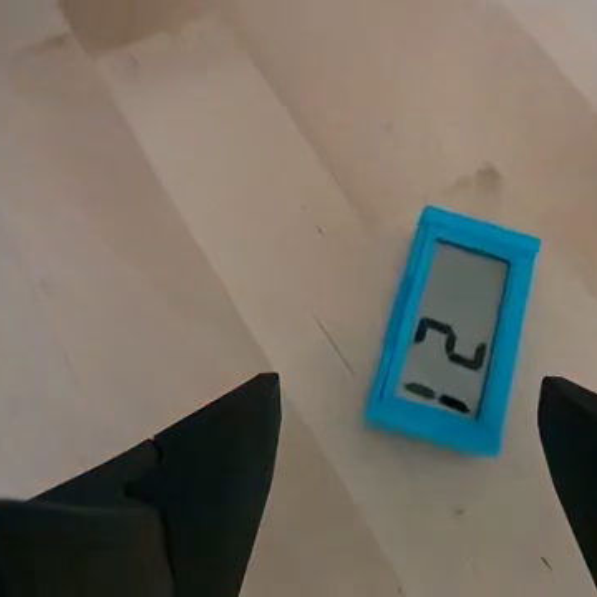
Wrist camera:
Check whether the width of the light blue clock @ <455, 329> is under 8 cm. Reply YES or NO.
YES.
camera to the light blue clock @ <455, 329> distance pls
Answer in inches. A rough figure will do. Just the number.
6
